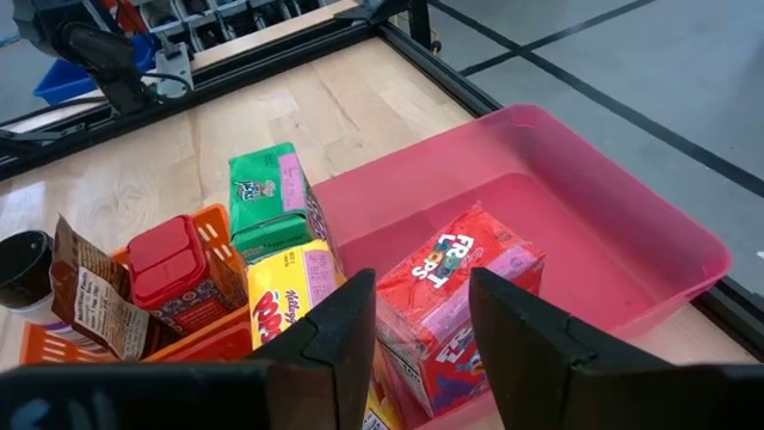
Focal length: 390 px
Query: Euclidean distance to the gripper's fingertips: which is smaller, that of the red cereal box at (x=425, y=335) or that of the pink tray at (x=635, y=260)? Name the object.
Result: the red cereal box
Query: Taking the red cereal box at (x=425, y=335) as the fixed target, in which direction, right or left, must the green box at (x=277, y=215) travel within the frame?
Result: right
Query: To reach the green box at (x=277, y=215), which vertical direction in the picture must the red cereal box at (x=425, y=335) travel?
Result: up
